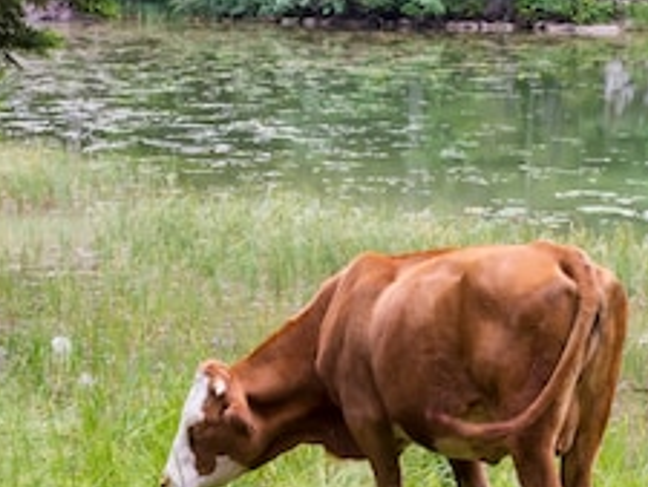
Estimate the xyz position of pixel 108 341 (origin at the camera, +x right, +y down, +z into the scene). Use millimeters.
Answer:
(-1325, 603, 12539)

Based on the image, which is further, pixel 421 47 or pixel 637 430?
pixel 421 47

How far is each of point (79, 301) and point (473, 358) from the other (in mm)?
6768

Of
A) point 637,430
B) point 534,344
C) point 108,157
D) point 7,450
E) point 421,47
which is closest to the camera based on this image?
point 534,344

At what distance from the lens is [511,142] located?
92.7 ft

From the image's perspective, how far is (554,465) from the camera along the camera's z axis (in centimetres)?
792

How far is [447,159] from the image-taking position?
26.1 metres

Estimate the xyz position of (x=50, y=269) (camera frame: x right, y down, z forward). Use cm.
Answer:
(-221, 21, 1656)

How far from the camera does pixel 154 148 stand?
26223 mm

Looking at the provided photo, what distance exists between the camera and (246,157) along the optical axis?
25690 mm

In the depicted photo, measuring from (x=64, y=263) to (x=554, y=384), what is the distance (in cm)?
931

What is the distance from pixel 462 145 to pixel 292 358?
61.9 ft

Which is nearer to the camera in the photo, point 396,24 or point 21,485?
point 21,485

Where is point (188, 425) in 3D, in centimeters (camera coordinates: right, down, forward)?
(-59, 79, 882)

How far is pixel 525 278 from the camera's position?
7.96 meters

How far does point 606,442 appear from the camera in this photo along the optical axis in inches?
391

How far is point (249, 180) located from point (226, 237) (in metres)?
6.28

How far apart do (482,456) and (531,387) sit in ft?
1.34

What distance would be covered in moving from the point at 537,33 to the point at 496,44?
9.84 feet

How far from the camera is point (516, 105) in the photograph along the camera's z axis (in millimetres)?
33146

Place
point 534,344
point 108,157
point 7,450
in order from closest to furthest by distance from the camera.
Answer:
point 534,344 < point 7,450 < point 108,157

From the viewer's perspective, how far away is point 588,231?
18.9 m

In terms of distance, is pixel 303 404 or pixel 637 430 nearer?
pixel 303 404
